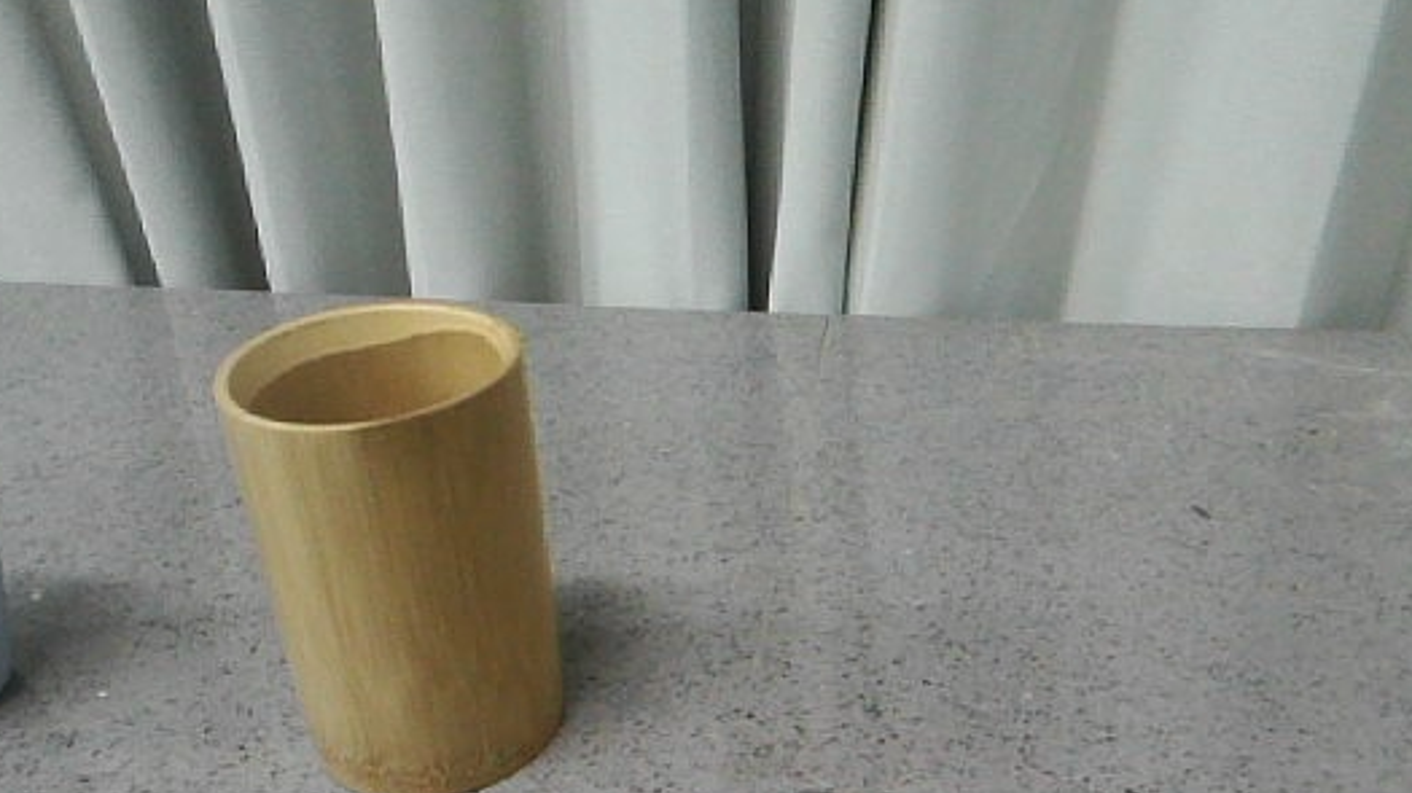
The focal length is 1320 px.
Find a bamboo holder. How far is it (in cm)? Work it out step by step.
Pixel: (404, 587)
Edges: (264, 569), (542, 535)
Size in the image = √((542 − 264)² + (569 − 535)²) = 280 px
Actual size ≈ 7.6 cm
Distance from the camera = focal length × actual size ÷ size in the image = 1320 × 7.6 ÷ 280 = 35.8 cm
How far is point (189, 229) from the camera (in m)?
0.740
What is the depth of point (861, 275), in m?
0.702
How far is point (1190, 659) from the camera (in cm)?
45.4
